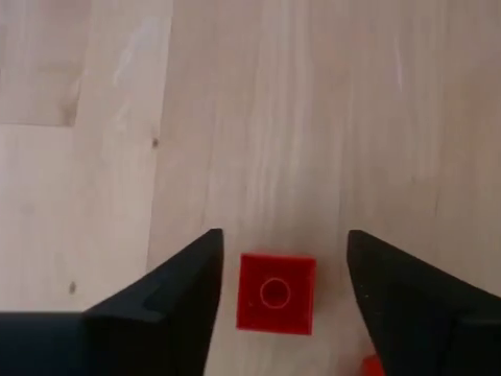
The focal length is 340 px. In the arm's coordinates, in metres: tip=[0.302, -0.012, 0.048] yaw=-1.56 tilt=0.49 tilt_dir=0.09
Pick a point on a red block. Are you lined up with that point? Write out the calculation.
Red block: at (276, 290)
Where the gripper would land: (280, 247)
Error right in the image ≈ -0.002 m
Error up in the image ≈ -0.018 m
Image right, in the arm's axes = (cos(yaw), sin(yaw)) = (cos(-1.56), sin(-1.56)) = (0.011, -1.000)
Image up, in the arm's axes = (-sin(yaw), cos(yaw)) = (1.000, 0.011)
Move = error right × image right + error up × image up = -0.002 × (0.011, -1.000) + (-0.018) × (1.000, 0.011) = (-0.018, 0.002) m
Target = tip + move = (0.302, -0.012) + (-0.018, 0.002) = (0.284, -0.010) m
Length of the move = √((-0.018)² + 0.002²) = 0.018 m
Lined up (within 0.02 m)? 0.018 < 0.02, so yes
